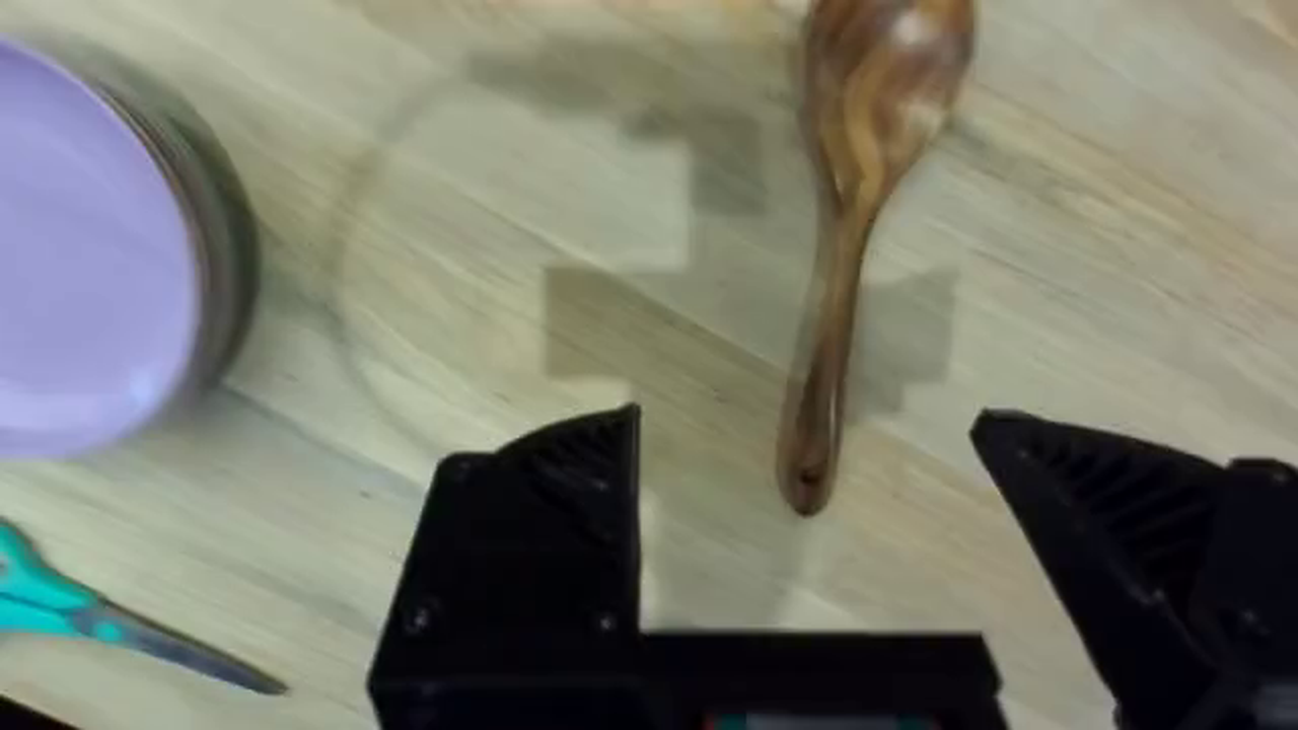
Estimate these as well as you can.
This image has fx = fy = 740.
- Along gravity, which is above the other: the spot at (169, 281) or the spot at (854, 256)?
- It's the spot at (169, 281).
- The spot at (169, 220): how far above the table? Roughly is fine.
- It's 2in up.
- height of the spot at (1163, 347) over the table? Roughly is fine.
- It's 0in up.
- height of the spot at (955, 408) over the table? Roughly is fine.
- It's 0in up.
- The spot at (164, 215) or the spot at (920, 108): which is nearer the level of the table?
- It's the spot at (920, 108).
